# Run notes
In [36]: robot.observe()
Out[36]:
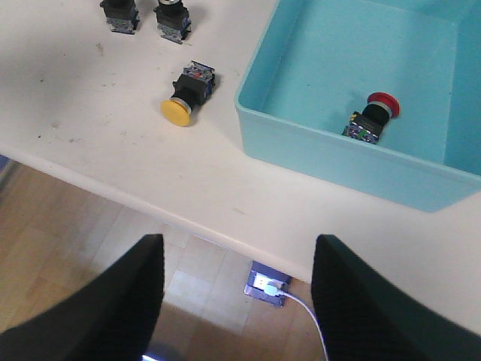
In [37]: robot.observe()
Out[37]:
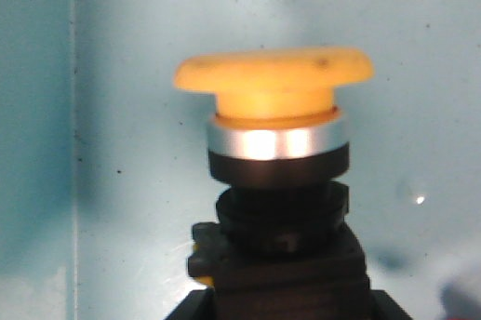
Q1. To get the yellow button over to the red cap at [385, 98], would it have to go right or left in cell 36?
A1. right

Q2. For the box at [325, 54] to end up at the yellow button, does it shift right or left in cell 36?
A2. left

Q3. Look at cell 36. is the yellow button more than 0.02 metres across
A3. yes

